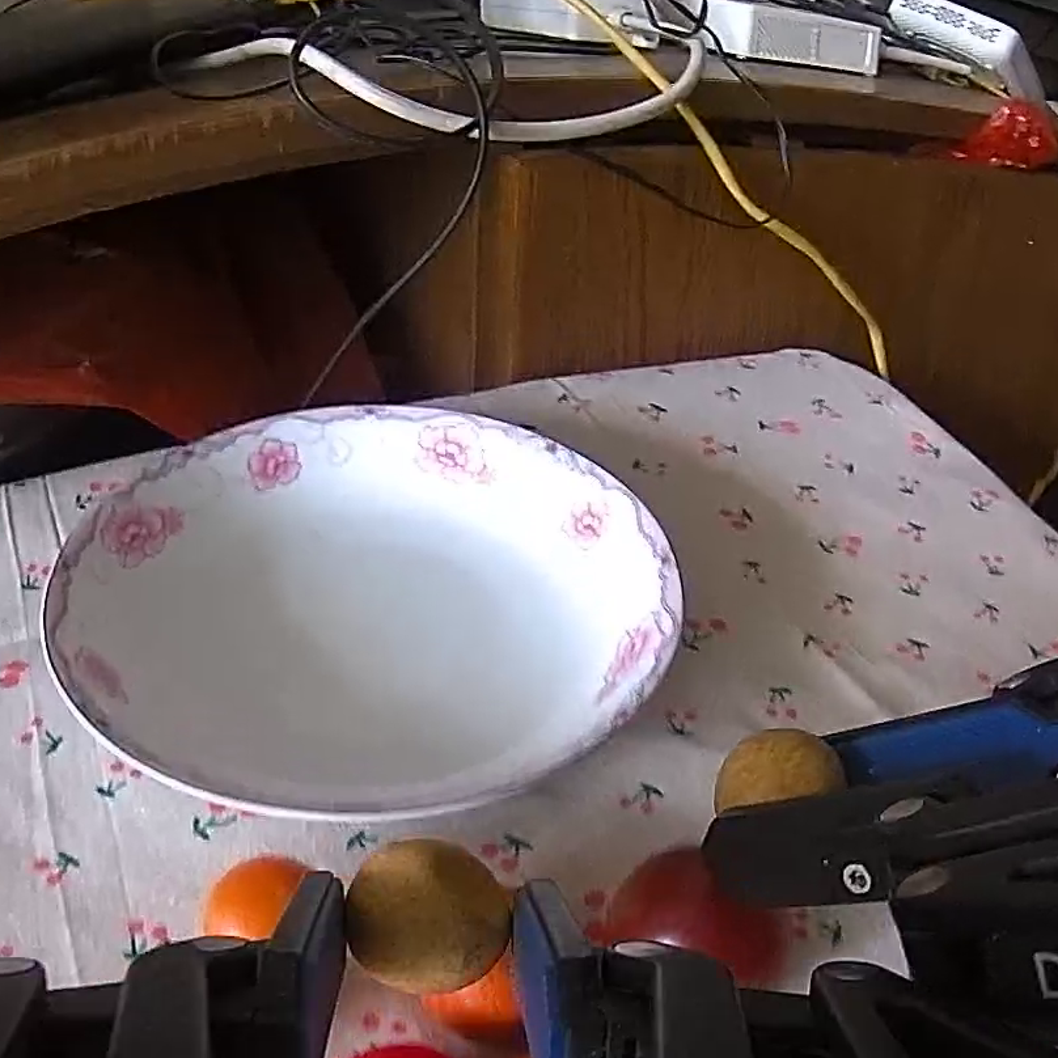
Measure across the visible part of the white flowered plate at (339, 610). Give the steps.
Real size: about 17.9 cm
Edges: (45, 612), (680, 612)
Apparent size = 680 - 45 = 635 px
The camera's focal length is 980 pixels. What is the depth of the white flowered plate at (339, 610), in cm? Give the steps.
Depth = focal length * real size / apparent size = 980 * 17.9 / 635 = 27.6 cm
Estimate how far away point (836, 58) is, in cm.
44.9
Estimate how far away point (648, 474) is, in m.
0.364
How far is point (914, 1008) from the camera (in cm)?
8.3
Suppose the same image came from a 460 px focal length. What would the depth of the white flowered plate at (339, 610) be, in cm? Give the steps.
Depth = focal length * real size / apparent size = 460 * 17.9 / 635 = 13.0 cm
